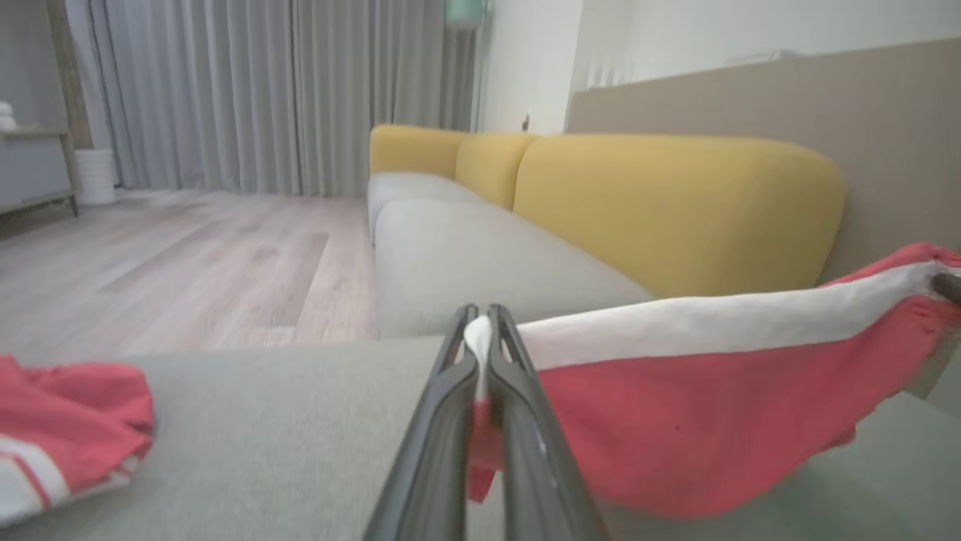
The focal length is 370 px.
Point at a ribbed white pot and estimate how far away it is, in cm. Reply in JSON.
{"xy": [94, 160], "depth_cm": 223.4}
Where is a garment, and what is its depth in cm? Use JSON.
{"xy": [78, 406], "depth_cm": 22.8}
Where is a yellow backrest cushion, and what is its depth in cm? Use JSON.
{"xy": [706, 213], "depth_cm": 73.7}
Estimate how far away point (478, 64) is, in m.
3.292
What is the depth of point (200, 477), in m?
0.245
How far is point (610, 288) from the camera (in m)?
0.775
